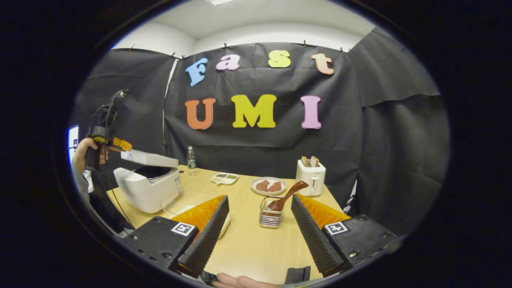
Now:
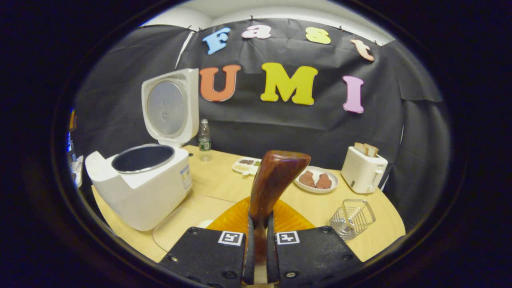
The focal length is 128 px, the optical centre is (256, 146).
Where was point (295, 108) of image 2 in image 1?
[261, 131]
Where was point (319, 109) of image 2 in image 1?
[281, 129]
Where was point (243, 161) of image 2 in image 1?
[219, 175]
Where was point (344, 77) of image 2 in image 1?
[301, 98]
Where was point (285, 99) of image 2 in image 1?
[251, 125]
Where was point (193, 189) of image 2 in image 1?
[183, 192]
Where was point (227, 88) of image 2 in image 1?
[206, 118]
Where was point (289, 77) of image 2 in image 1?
[253, 105]
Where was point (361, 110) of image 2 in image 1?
[318, 126]
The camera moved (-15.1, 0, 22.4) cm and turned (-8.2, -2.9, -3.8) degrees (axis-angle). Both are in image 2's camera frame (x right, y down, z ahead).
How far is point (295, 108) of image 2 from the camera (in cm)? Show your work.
Match in image 1: (261, 131)
Lens distortion: too large to triangulate
Estimated depth ≈ 72.5 cm
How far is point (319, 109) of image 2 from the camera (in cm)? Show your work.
Match in image 1: (281, 129)
Lens distortion: too large to triangulate
Estimated depth ≈ 68.8 cm
